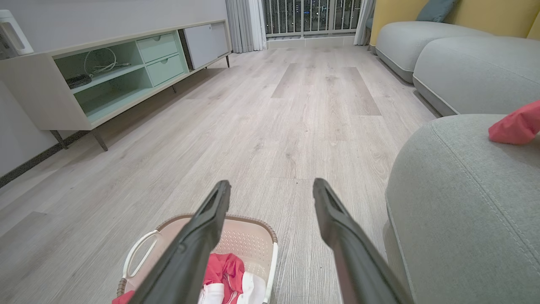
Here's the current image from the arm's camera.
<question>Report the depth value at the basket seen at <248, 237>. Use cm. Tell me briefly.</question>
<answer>About 52.9 centimetres from the camera.</answer>
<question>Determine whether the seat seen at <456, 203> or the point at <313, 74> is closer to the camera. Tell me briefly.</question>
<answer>The seat seen at <456, 203> is nearer.</answer>
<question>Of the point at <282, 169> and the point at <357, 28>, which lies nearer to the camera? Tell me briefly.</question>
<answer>Pretty sure it's the point at <282, 169>.</answer>
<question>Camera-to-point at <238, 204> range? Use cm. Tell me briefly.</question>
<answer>I'd say 75.6 centimetres.</answer>
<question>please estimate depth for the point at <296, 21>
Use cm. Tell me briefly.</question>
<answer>Estimated at 372.6 centimetres.</answer>
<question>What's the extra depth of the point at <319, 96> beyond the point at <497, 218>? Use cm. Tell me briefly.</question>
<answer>135.3 centimetres behind.</answer>
